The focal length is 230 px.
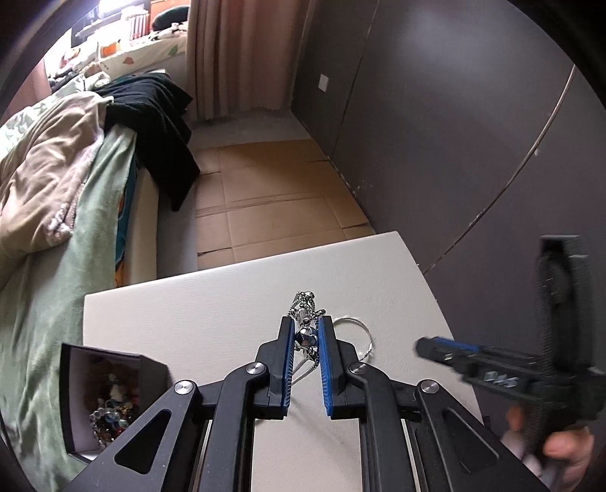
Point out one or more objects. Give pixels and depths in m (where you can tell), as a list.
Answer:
- white table (197, 314): 0.221 m
- silver ball-chain necklace (305, 316)
- floor (273, 204): 0.917 m
- grey wall (455, 133): 0.456 m
- black jewelry box (110, 397)

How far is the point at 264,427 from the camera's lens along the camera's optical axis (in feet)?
0.58

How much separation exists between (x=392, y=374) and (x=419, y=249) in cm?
59.4

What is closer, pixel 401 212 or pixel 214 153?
pixel 401 212

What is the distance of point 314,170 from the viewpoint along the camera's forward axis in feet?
3.53

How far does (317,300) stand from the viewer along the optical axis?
250 mm

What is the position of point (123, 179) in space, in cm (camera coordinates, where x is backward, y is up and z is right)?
(-38.1, 18.7, -40.7)

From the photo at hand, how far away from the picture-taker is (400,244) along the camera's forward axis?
12.09 inches

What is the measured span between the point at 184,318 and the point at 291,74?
5.220 ft

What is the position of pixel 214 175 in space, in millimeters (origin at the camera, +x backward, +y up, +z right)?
(-973, 406, -418)

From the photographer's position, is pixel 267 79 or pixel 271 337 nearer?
pixel 271 337

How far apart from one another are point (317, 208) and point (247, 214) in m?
0.29

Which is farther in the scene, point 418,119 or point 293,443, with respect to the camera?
point 418,119

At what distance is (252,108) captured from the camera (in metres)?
1.28

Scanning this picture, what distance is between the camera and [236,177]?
977 mm

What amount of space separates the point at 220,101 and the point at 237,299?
55.96 inches

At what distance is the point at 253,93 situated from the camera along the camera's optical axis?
1.18 meters

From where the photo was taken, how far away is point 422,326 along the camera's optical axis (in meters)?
0.25
